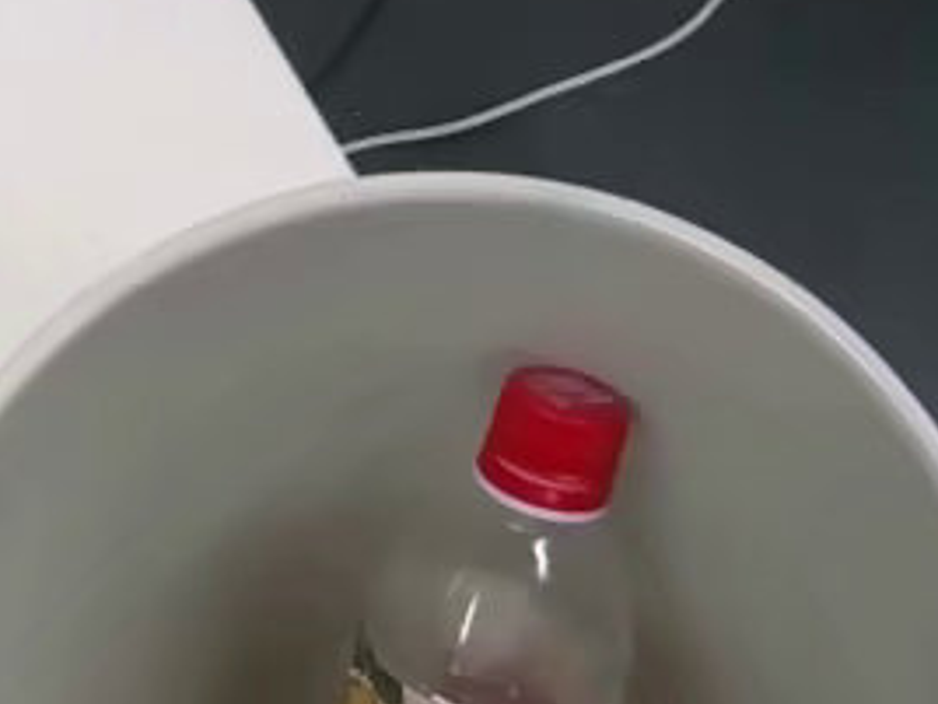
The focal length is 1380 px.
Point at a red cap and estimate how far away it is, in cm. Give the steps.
Location: (551, 443)
Endpoints: (532, 510), (580, 371)
Size in pixels = √((580 − 532)² + (510 − 371)²) = 147 px
Actual size ≈ 3.5 cm
Depth = focal length × actual size ÷ size in pixels = 1380 × 3.5 ÷ 147 = 32.9 cm
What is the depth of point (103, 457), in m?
0.304
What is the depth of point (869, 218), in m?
1.373
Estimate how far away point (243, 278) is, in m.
0.291
